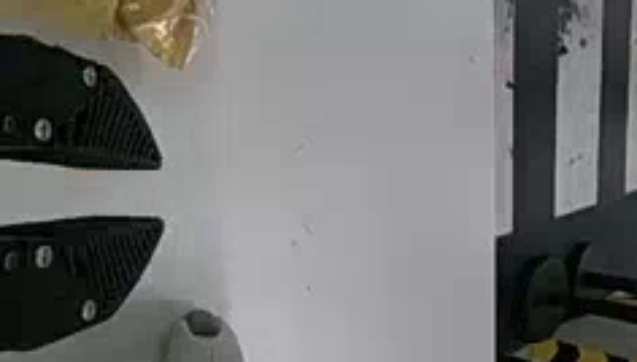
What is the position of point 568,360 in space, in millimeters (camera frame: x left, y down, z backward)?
(-917, 661, -2101)

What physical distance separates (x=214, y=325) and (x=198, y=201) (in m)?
0.065

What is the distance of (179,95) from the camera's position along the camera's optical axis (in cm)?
29.3

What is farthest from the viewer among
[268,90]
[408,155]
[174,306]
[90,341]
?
[408,155]

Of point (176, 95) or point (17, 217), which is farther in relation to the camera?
point (176, 95)

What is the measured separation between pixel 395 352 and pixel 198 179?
8.10 inches

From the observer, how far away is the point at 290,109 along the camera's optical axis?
33.9cm

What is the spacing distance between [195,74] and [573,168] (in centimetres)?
230.0

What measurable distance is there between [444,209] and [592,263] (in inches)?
93.83

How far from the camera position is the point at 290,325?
0.350 metres

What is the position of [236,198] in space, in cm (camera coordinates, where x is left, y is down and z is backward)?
(4.4, 1.0, -31.8)

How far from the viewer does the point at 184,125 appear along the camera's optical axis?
29.5cm

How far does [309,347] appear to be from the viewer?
362mm

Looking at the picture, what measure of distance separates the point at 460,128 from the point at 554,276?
1942 millimetres

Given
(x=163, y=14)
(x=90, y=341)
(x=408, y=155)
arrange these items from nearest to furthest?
(x=163, y=14) < (x=90, y=341) < (x=408, y=155)

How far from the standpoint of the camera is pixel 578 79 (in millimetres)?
2299

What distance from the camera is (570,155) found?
2.299 metres

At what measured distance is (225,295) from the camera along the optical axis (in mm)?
318

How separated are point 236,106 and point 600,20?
248.6 centimetres

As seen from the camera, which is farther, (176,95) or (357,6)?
(357,6)

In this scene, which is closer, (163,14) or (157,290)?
(163,14)

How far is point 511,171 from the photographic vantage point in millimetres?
1987

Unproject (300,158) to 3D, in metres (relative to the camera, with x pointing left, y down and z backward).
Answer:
(0.010, -0.013, -0.347)
